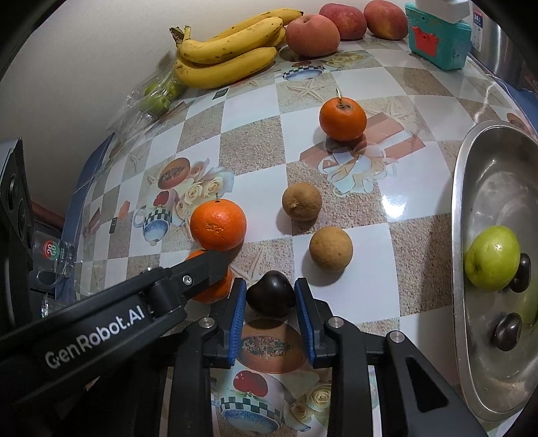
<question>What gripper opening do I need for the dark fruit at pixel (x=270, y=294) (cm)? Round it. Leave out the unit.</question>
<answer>3</answer>
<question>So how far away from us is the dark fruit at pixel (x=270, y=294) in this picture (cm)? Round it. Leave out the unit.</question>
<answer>11</answer>
